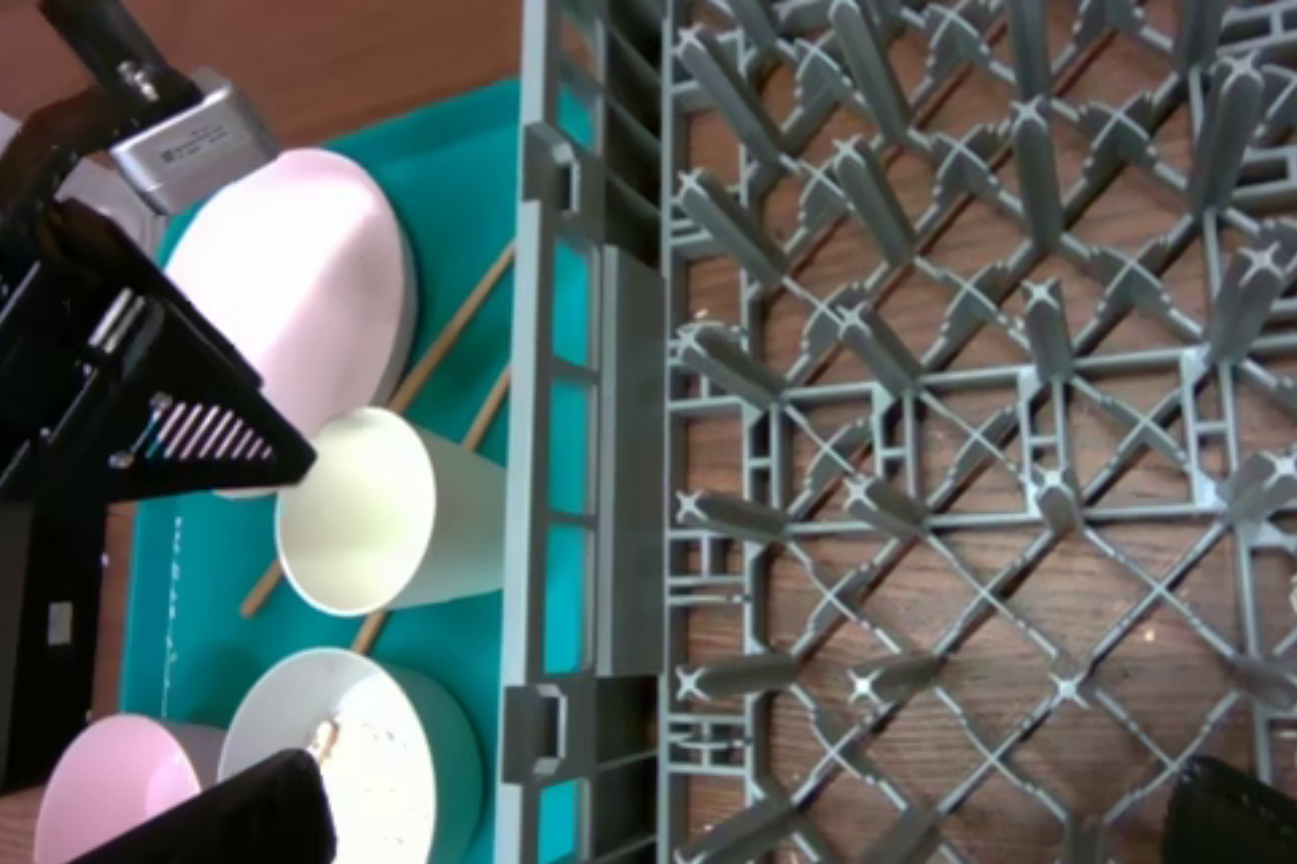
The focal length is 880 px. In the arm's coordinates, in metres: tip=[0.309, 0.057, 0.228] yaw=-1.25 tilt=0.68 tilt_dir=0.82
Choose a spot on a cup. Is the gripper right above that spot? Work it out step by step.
Cup: pixel (375, 512)
Where the gripper would land: (980, 674)
Offset right in the image ≈ -0.210 m
Offset up in the image ≈ 0.056 m
Image right, in the arm's axes = (cos(yaw), sin(yaw)) = (cos(-1.25), sin(-1.25)) = (0.315, -0.949)
Image up, in the arm's axes = (-sin(yaw), cos(yaw)) = (0.949, 0.315)
Move = offset right × image right + offset up × image up = -0.210 × (0.315, -0.949) + 0.056 × (0.949, 0.315) = (-0.013, 0.217) m
Target = tip + move = (0.309, 0.057) + (-0.013, 0.217) = (0.296, 0.274) m
Distance to move = √((-0.013)² + 0.217²) = 0.217 m
Lined up (within 0.02 m)? 0.217 ≥ 0.02, so no
